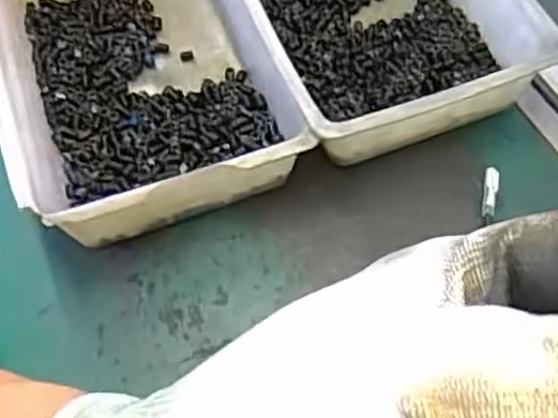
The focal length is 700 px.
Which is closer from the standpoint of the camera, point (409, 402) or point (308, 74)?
point (409, 402)

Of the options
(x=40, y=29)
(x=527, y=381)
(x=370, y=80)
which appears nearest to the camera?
(x=527, y=381)

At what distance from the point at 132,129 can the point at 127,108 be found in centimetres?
1.5

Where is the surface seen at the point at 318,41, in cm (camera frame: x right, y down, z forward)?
(2.3, -9.5, 39.1)

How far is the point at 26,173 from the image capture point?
323mm

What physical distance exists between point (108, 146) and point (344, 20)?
0.15 metres

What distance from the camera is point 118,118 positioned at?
38.8 centimetres

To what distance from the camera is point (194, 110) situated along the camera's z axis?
0.39 meters

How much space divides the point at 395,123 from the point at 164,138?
0.423ft

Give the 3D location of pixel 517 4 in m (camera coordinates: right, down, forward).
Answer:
(0.129, -0.110, 0.365)

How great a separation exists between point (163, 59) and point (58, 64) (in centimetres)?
6.0

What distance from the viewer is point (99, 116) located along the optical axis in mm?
389

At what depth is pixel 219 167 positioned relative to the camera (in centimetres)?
31.9

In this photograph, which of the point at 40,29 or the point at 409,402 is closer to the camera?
the point at 409,402

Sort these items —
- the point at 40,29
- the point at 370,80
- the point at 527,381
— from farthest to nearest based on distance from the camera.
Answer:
the point at 40,29
the point at 370,80
the point at 527,381

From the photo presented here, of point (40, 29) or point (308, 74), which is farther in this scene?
point (40, 29)

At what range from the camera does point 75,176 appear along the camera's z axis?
376 millimetres

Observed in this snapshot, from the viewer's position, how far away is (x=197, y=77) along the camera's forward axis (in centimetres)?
40.8

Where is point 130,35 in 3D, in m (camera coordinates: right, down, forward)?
(-0.090, -0.105, 0.423)

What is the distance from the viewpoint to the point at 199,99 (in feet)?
1.28

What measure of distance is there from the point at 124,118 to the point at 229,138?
0.06 metres

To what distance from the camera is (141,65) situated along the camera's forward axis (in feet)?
1.36

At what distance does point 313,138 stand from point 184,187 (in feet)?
0.21
